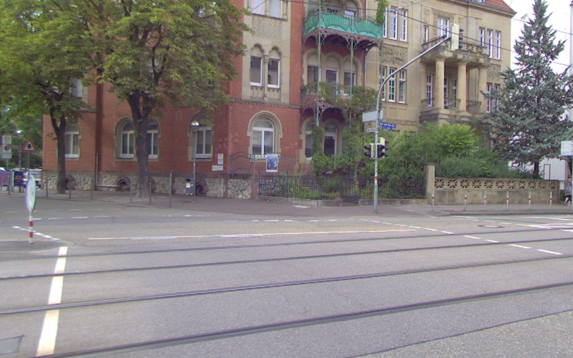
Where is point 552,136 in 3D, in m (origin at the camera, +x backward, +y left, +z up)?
(-26.16, -15.85, 2.41)

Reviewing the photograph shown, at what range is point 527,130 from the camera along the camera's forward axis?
26.7m

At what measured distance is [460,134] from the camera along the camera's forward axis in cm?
2577

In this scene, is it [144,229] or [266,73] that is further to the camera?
[266,73]

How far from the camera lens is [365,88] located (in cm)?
2566

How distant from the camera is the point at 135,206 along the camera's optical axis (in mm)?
17454

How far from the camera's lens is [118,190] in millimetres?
25173

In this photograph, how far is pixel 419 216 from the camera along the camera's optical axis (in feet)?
51.2

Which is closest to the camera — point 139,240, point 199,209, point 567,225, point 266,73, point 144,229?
point 139,240

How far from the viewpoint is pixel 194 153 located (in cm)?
2570

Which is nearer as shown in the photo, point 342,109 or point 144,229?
point 144,229

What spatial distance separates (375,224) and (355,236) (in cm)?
272

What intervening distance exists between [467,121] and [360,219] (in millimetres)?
19282

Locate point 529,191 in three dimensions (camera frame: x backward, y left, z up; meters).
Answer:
(-26.50, -14.60, -0.72)

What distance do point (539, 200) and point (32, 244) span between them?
86.5ft

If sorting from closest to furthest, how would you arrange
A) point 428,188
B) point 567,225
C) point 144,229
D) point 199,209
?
point 144,229 → point 567,225 → point 199,209 → point 428,188

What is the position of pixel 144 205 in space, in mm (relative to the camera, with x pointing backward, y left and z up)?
(-17973, 5803, -1013)

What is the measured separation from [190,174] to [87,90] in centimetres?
1007

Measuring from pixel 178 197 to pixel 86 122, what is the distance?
12.4 m

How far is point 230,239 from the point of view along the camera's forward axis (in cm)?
917

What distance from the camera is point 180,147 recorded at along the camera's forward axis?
26.0 meters

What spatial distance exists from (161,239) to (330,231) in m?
4.02

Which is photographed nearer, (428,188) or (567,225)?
(567,225)
